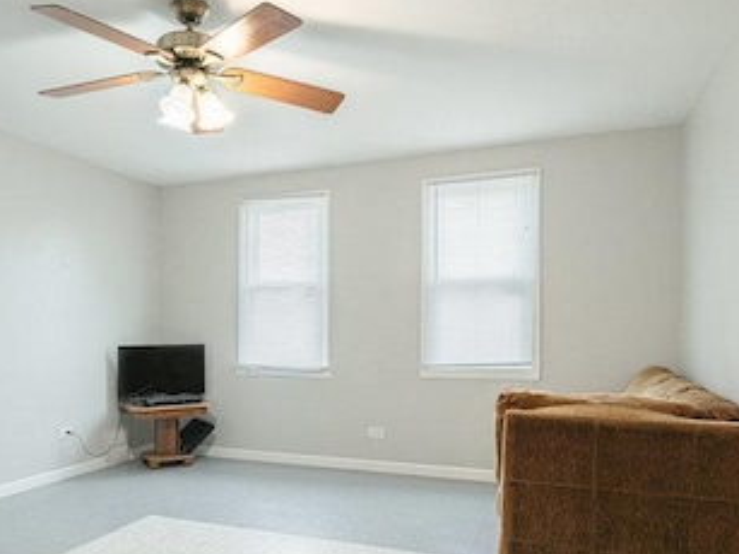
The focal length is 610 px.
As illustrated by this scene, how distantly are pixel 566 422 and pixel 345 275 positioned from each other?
2.80m

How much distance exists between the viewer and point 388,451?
456 centimetres

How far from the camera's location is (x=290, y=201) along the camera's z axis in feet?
16.3

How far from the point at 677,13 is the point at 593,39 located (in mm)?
329

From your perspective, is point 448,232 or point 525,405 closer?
point 525,405

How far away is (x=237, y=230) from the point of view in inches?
200

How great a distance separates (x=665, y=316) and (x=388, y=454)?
6.87 ft

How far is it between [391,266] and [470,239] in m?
0.61

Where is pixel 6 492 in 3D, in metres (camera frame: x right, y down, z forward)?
(-2.36, 1.40, 3.55)

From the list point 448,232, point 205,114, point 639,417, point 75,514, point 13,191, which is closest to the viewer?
point 639,417

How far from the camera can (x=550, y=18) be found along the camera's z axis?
8.99ft

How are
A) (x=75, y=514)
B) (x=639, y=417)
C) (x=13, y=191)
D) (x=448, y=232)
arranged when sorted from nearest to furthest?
(x=639, y=417)
(x=75, y=514)
(x=13, y=191)
(x=448, y=232)

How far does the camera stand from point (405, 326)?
460 cm

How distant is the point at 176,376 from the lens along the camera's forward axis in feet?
15.8

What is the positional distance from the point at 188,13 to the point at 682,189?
319 centimetres

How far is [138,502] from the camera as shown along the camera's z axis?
3529 mm

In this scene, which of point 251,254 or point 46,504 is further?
point 251,254

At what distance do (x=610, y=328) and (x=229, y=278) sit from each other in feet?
9.58

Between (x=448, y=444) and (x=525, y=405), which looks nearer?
(x=525, y=405)

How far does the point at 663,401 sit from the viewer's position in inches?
94.0

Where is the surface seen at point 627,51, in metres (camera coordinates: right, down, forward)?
(1.16, -1.02, 3.10)

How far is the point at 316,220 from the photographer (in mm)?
4913

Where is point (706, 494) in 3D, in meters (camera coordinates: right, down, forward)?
(1.06, 0.71, 2.02)
